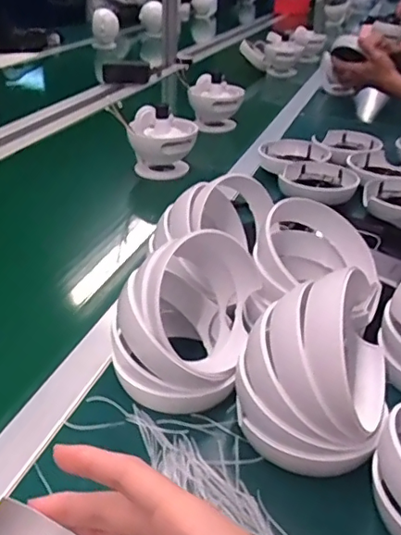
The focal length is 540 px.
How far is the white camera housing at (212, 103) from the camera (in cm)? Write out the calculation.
Endpoints: (208, 73), (208, 133)
Actual size ≈ 12.7 cm
Apparent size = 133 - 73 = 60 px
Distance = focal length * actual size / apparent size = 540 * 12.7 / 60 = 114.3 cm
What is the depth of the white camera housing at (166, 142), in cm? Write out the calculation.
Endpoints: (162, 105), (162, 181)
Actual size ≈ 12.8 cm
Apparent size = 181 - 105 = 76 px
Distance = focal length * actual size / apparent size = 540 * 12.8 / 76 = 90.9 cm
